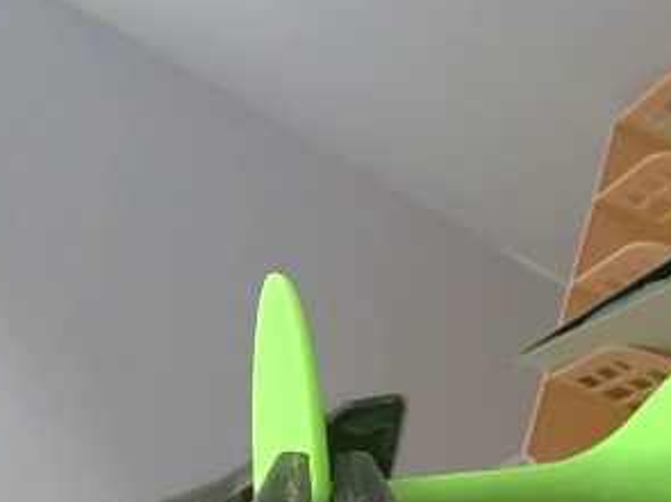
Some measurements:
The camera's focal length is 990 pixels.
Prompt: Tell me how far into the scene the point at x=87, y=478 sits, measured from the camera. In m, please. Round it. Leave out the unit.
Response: 0.86

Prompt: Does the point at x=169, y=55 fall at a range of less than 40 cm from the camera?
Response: no

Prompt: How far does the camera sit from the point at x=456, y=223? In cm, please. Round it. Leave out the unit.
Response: 108

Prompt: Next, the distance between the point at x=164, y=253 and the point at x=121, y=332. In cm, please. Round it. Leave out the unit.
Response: 9

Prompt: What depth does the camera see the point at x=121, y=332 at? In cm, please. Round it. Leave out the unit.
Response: 91

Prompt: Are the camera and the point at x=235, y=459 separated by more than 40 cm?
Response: yes

